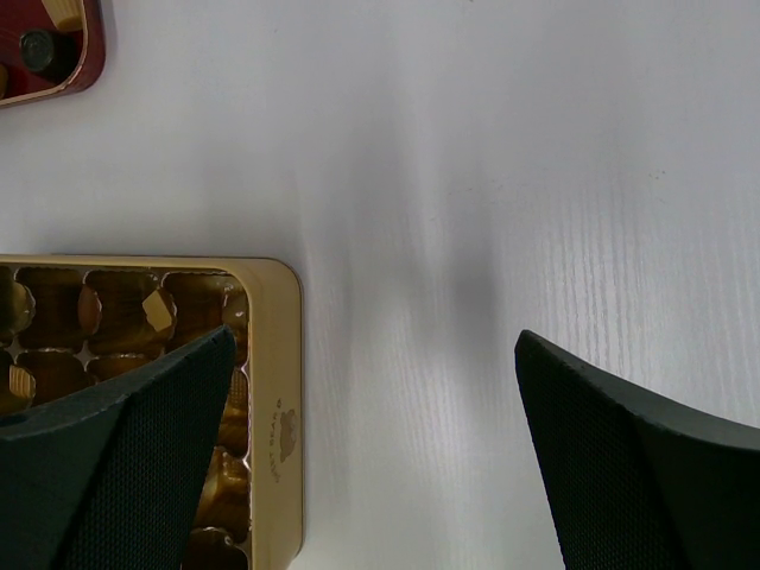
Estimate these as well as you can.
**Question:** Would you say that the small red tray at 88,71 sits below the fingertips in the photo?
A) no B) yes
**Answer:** A)

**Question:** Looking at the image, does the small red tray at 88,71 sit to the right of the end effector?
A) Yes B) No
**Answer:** B)

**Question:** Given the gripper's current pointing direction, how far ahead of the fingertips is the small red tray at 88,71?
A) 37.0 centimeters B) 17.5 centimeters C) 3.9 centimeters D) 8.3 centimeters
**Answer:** B)

